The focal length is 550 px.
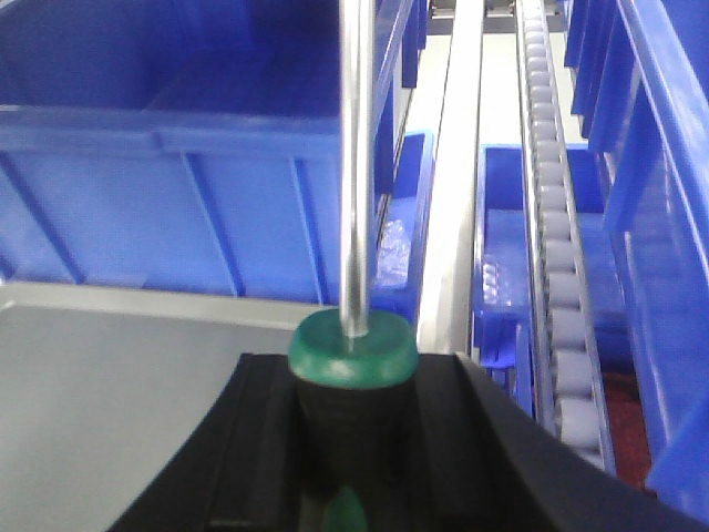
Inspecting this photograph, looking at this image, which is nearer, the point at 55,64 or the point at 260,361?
the point at 260,361

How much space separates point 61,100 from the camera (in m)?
0.541

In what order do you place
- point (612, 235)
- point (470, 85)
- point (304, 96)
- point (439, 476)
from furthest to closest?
point (304, 96) → point (470, 85) → point (612, 235) → point (439, 476)

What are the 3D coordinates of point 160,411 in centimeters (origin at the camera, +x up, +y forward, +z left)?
(-10.8, 36.3, 12.7)

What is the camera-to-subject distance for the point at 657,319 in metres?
0.314

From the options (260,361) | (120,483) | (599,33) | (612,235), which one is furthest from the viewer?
(599,33)

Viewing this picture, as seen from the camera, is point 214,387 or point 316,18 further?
point 316,18

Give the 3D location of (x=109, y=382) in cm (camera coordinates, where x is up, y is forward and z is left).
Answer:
(-9.4, 38.3, 16.9)

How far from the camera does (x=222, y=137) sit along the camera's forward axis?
294mm

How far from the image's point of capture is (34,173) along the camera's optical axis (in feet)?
1.204

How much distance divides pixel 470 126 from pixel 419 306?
22.6 centimetres

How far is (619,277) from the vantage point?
39.9 centimetres

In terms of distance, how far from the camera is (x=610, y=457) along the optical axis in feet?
1.211

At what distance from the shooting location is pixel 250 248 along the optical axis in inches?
15.04

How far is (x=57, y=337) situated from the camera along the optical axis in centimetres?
41.9

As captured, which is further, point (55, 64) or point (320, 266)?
point (55, 64)

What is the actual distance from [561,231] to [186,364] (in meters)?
0.321

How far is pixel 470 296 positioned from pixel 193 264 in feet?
0.673

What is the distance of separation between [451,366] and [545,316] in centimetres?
32.6

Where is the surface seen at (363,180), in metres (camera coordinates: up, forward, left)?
(0.012, 0.100, -0.002)

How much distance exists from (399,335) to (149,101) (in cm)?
66.2

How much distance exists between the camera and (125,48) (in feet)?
2.066

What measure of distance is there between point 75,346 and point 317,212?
0.704 feet
